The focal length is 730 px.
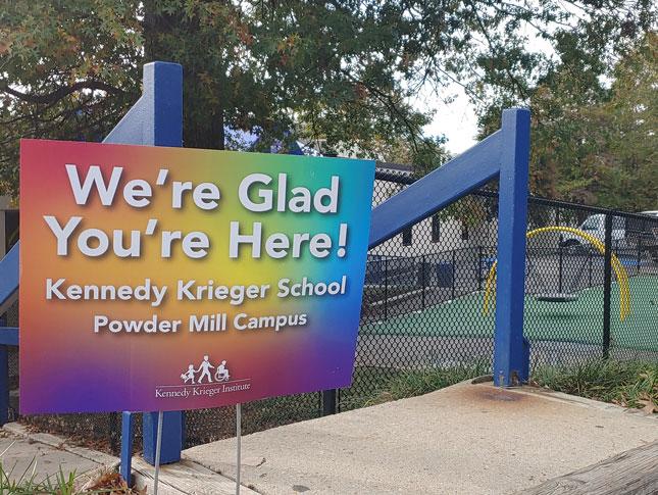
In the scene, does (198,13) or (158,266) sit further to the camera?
(198,13)

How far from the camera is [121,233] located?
2.29 m

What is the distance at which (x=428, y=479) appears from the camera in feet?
10.5

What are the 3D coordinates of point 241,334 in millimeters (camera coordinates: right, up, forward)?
(-295, -291, 2443)

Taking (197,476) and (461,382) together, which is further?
(461,382)

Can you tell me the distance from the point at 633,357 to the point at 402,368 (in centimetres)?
246

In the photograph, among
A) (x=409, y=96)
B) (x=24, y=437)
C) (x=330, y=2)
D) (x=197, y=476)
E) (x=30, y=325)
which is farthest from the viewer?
(x=409, y=96)

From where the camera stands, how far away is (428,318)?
9.34 metres

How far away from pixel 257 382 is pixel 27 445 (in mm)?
4597

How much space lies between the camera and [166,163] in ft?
7.61

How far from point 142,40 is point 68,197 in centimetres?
526

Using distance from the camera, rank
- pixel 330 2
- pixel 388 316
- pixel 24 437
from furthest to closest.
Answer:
1. pixel 330 2
2. pixel 388 316
3. pixel 24 437

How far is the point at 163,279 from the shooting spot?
2.35 meters

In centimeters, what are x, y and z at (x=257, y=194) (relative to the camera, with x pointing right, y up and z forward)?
(-24, 18, 242)

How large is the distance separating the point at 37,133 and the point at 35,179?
30.3 ft

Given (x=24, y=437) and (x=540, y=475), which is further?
(x=24, y=437)

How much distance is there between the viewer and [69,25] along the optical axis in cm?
727

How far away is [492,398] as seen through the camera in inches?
180

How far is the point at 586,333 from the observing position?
973cm

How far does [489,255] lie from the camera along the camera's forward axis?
7.55 meters

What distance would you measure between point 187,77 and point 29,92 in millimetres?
2844

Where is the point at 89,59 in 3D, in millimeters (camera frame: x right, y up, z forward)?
(-2535, 1985, 7691)

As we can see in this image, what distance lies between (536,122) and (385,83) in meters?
2.86
